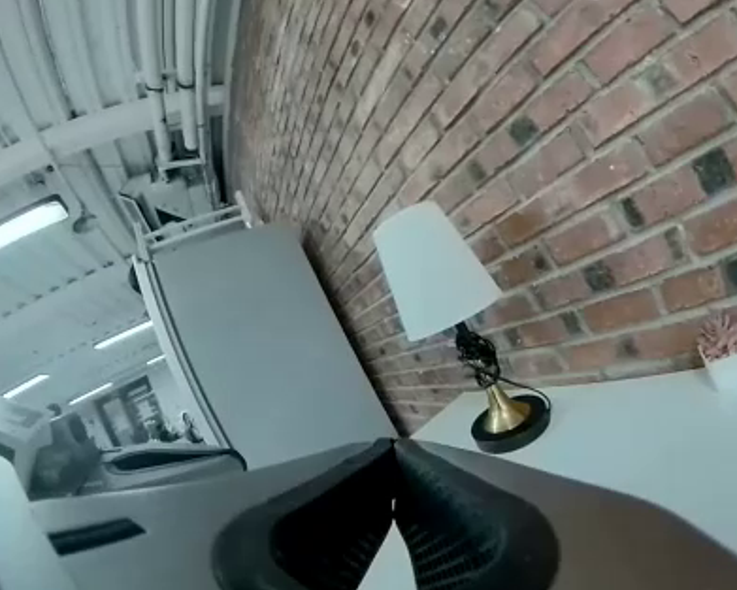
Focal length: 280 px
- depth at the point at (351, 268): 913 mm
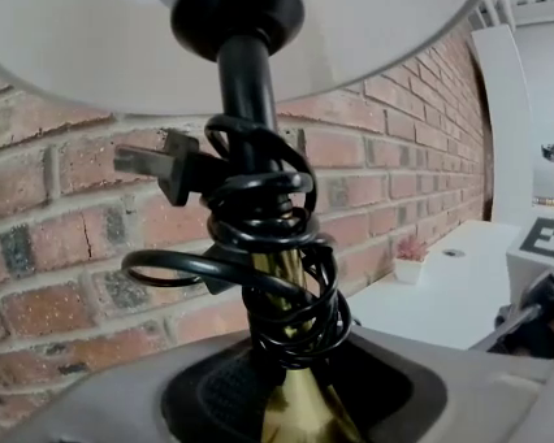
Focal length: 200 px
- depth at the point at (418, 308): 224 mm
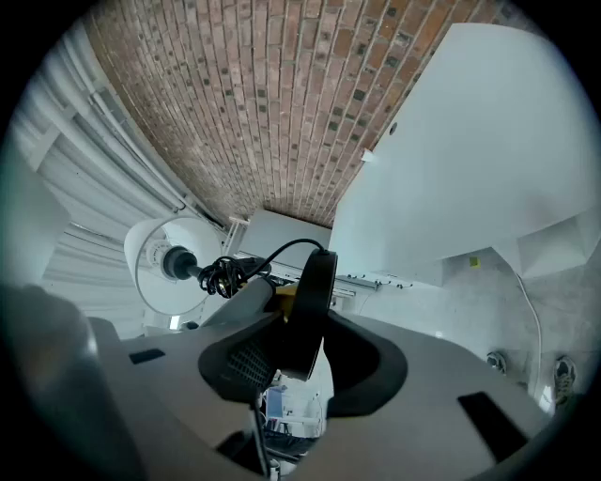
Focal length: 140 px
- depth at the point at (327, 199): 1128 mm
